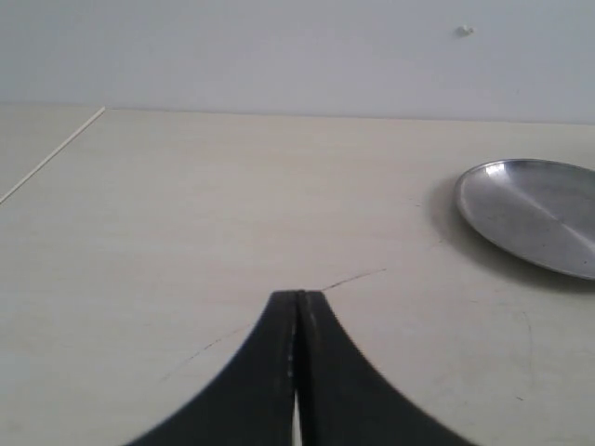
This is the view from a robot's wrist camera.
What distance separates point (221, 245) from the camera?

42.8 cm.

Depth-wise, which is further back, the plate at (530, 208) or point (481, 344)?

The plate at (530, 208).

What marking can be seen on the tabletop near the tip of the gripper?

A thin, dark, broken line runs diagonally across the tabletop.

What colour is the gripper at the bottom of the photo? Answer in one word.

Black

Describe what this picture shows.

A dark gripper points out over a mostly bare, pale tabletop with a round, shiny metal dish partly in view at the right edge.

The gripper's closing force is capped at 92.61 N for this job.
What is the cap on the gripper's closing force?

The closing force is capped at 92.61 N.

